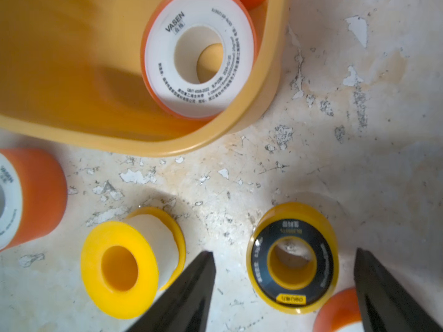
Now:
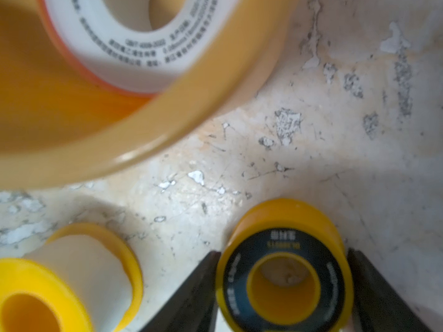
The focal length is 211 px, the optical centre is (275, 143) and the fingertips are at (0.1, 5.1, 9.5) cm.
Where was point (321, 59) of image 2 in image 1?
[304, 92]
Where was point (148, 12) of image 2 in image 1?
[196, 73]
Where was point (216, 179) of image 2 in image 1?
[236, 174]
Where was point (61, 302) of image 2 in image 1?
[141, 251]
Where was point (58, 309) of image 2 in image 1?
[139, 256]
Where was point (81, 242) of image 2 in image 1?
[148, 218]
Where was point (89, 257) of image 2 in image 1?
[154, 227]
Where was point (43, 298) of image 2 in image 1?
[130, 250]
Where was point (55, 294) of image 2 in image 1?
[138, 246]
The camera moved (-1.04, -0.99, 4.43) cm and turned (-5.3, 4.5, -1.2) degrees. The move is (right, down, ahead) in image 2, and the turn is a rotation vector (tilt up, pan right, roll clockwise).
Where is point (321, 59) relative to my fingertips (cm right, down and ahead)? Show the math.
In image 1: (304, 92)
Lens distortion: small
With the camera's turn undone = (304, 92) rotated by (5.3, -4.5, 1.2) degrees = (289, 72)
Parallax in x = 289 - 321 = -32 px
Pixels from centre = 289 - 275 = 14 px
Depth = (focal length * move right - pixels from centre * move ahead) / parallax = (211 * (-1.04) - 14 * 4.43) / (-32) = (-219.44 - 62.02) / (-32) = -281.46 / (-32) = 8.8 cm
Right of the camera ≈ 1.9 cm
Down from the camera ≈ -3.3 cm
From the fingertips = (right, down, depth) - fingertips = (1.9, -3.3, 8.8) - (0.1, 5.1, 9.5) = (1.8, -8.4, -0.7) cm
Between the fingers? no
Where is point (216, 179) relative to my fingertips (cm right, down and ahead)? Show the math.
In image 1: (236, 174)
Lens distortion: small
With the camera's turn undone = (236, 174) rotated by (5.3, -4.5, 1.2) degrees = (219, 154)
Parallax in y = 154 - 179 = -25 px
Pixels from centre = 154 - 143 = 11 px
Depth = (focal length * move down - pixels from centre * move ahead) / parallax = (211 * (-0.99) - 11 * 4.43) / (-25) = (-208.89 - 48.73) / (-25) = -257.62 / (-25) = 10.3 cm
Right of the camera ≈ -2.9 cm
Down from the camera ≈ 1.6 cm
From the fingertips = (right, down, depth) - fingertips = (-2.9, 1.6, 10.3) - (0.1, 5.1, 9.5) = (-3.0, -3.5, 0.8) cm
Between the fingers? no
